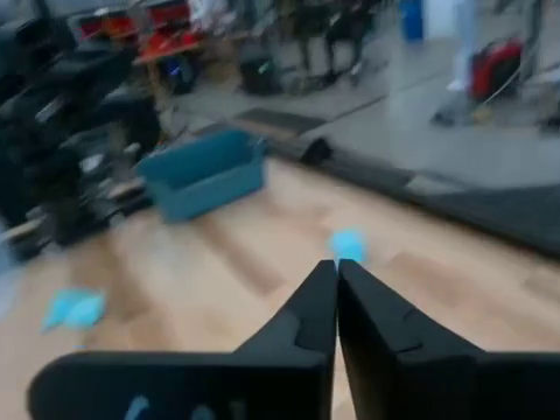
**Question:** Depth estimate for the spot at pixel (280, 46), please.
(A) 475 cm (B) 931 cm
**Answer:** (A)

**Question:** The spot at pixel (54, 312) and the spot at pixel (215, 168): which is further from the camera?
(A) the spot at pixel (215, 168) (B) the spot at pixel (54, 312)
**Answer:** (A)

**Question:** i need the depth for the spot at pixel (390, 54)
(A) 293 cm (B) 504 cm
**Answer:** (B)

**Question:** which is nearer, the spot at pixel (33, 224) or the spot at pixel (35, 32)
(A) the spot at pixel (33, 224) (B) the spot at pixel (35, 32)
**Answer:** (B)

**Question:** Where along the depth axis is the spot at pixel (443, 25), counting from the camera?
(A) 180 cm (B) 473 cm (C) 292 cm
**Answer:** (B)

